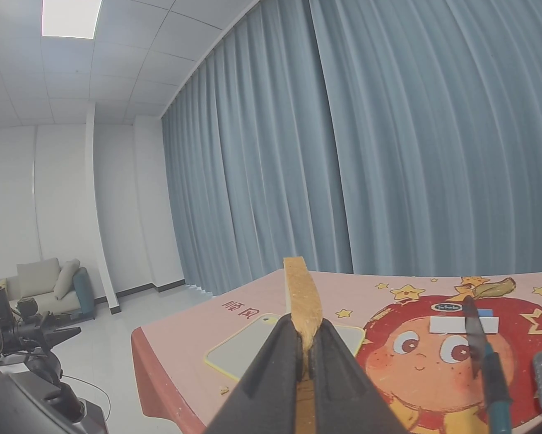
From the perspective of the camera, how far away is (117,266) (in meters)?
3.138

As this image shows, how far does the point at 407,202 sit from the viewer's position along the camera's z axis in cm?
94.5

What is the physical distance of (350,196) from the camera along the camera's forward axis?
110.2 centimetres

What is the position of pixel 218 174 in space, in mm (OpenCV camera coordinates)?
(-529, -424, 2142)

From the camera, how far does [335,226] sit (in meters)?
1.193

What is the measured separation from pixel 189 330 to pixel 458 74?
1.369 metres

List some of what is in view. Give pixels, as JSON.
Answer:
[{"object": "flat panel light", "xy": [70, 14]}, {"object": "sofa", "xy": [30, 279]}]

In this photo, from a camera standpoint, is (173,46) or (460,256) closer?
(460,256)

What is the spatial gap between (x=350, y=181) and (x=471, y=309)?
37.12 inches

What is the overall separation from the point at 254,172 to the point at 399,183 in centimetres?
111.7

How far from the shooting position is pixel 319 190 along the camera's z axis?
1268mm

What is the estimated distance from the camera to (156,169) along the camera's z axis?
134.55 inches

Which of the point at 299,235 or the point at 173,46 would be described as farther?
the point at 173,46

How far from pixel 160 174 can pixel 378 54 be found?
139.25 inches

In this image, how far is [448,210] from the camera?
0.769 m

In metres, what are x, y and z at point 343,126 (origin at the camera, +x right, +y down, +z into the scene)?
(0.386, -0.495, 1.071)

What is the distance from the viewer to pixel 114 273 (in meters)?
3.109

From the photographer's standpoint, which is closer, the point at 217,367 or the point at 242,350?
the point at 217,367
